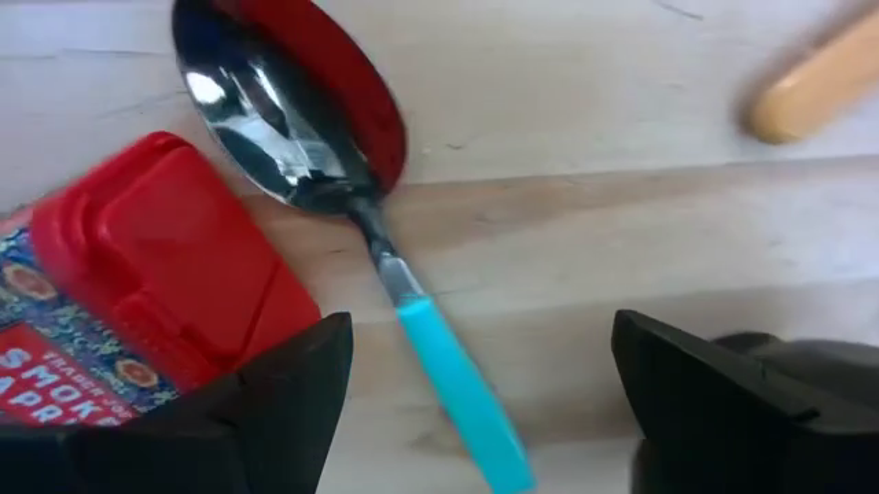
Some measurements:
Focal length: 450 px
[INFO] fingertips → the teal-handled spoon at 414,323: 2.8 cm
